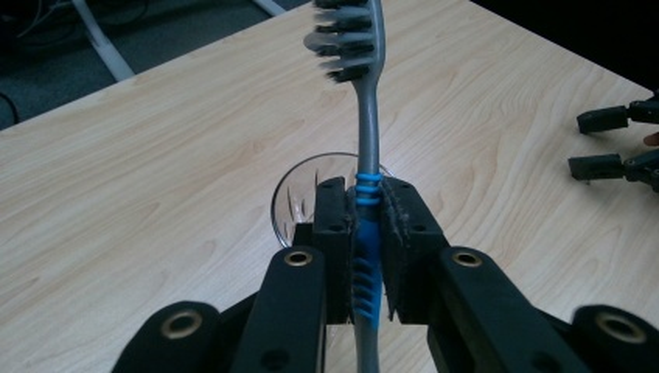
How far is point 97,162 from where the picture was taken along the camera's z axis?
316 millimetres

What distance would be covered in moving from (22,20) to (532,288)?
2.121 metres

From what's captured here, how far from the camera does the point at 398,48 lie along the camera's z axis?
1.436 ft

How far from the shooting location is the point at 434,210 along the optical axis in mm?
304

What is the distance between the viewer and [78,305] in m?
0.245

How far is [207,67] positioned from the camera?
1.308ft

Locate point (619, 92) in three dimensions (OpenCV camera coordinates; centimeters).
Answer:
(35.7, -11.7, 41.3)

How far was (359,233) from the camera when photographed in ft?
0.331

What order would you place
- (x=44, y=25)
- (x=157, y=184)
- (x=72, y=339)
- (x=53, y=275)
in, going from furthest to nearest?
1. (x=44, y=25)
2. (x=157, y=184)
3. (x=53, y=275)
4. (x=72, y=339)

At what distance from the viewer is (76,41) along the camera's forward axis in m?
1.448

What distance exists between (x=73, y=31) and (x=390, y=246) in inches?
76.27

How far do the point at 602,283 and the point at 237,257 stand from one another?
0.299m

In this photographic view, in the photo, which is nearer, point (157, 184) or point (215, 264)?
point (215, 264)

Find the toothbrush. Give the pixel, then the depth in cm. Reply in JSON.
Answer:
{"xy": [369, 156], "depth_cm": 9.6}

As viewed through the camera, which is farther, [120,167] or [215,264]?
[120,167]

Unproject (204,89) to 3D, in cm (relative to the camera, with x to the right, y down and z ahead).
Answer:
(-14.1, -11.0, 37.8)

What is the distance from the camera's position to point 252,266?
268mm

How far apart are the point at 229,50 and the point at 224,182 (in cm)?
19.9

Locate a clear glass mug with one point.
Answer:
(300, 193)
